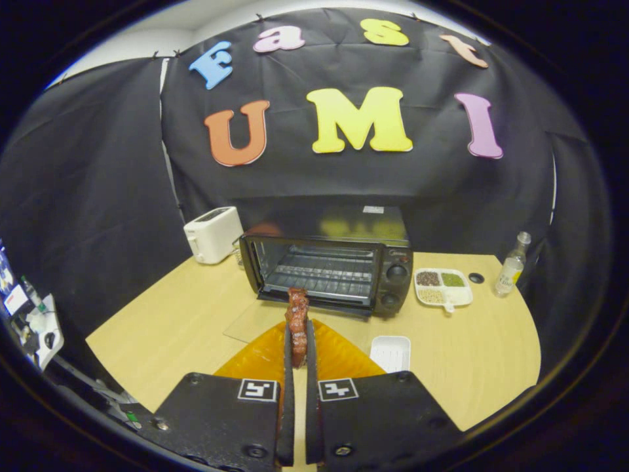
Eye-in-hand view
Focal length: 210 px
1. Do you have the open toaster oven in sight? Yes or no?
yes
